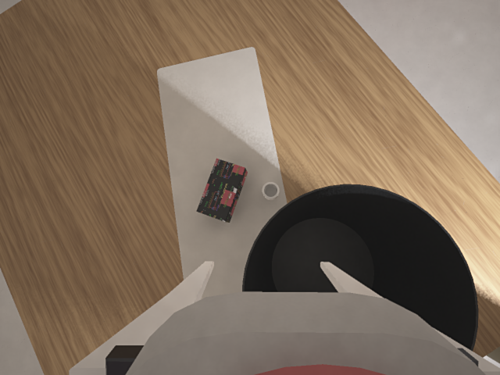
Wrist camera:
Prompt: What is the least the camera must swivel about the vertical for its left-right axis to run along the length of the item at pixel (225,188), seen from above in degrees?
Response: 70

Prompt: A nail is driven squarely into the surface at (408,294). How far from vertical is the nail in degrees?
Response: 82

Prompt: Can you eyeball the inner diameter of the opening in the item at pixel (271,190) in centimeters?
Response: 2.6

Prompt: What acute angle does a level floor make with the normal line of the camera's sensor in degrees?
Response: 79

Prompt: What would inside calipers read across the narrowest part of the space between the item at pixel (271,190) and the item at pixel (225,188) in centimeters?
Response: 4.3

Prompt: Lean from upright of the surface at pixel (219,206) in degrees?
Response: 90

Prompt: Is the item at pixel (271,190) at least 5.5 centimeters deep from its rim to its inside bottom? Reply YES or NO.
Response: NO

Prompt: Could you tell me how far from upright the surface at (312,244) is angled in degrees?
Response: 90

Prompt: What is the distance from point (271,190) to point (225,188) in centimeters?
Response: 9.7

